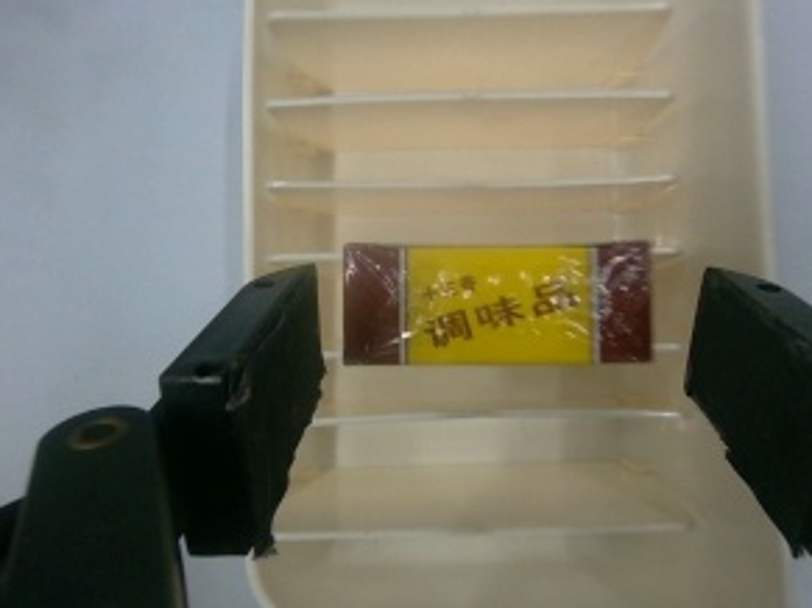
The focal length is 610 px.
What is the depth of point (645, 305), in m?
0.113
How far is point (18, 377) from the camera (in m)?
0.237
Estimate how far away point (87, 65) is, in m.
0.243
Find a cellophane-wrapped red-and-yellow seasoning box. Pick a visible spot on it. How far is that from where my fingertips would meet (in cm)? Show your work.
Where the fingertips would meet: pixel (493, 316), depth ≈ 11.2 cm
Cellophane-wrapped red-and-yellow seasoning box: pixel (464, 305), depth ≈ 11.3 cm
Ahead = object depth − fingertip depth = 11.3 − 11.2 = 0.1 cm
Right of the fingertips ≈ -0.5 cm
Down from the fingertips ≈ -0.2 cm
Distance = √(ahead² + right² + down²) = √(0.1² + (-0.5)² + (-0.2)²) = 0.5 cm
